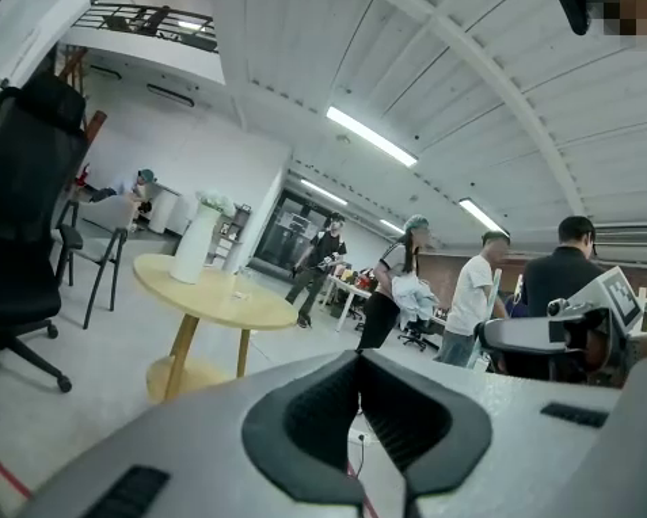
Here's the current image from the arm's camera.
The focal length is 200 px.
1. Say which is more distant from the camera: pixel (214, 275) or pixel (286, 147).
pixel (286, 147)
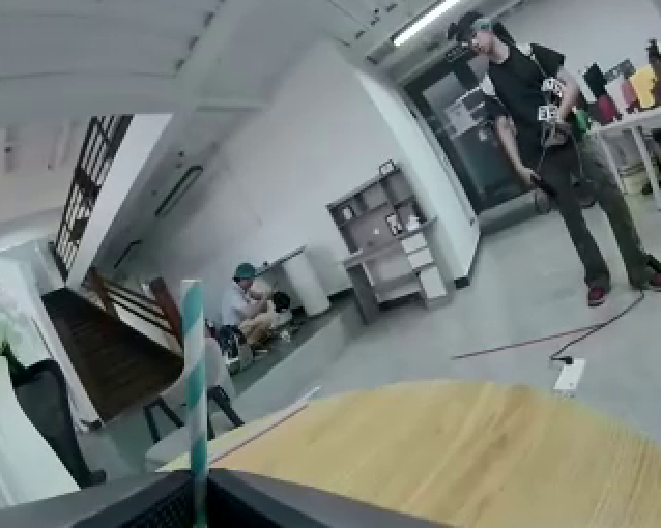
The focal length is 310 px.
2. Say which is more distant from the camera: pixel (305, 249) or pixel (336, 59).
pixel (305, 249)
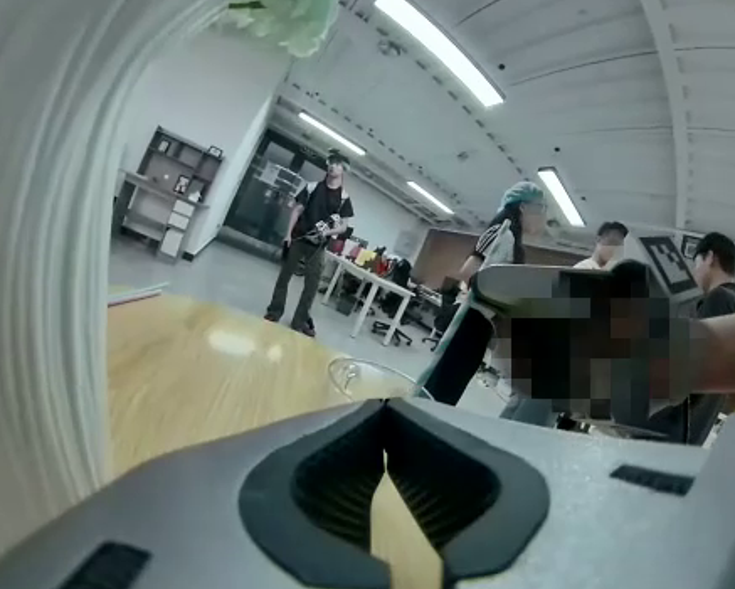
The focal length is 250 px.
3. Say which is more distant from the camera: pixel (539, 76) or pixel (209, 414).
pixel (539, 76)
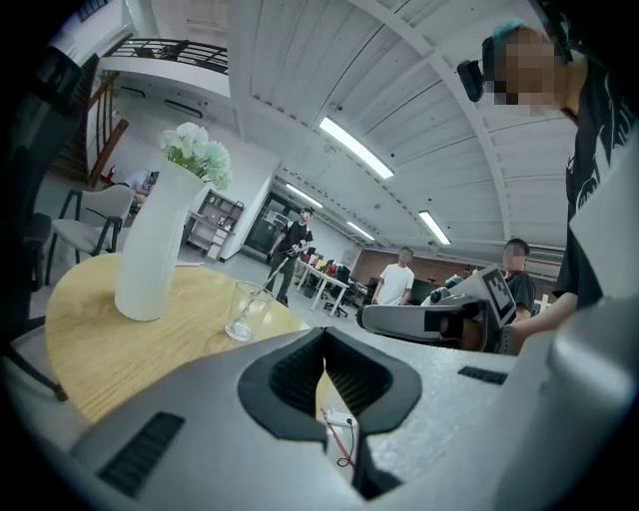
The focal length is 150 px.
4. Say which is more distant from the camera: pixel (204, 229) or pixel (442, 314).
pixel (204, 229)
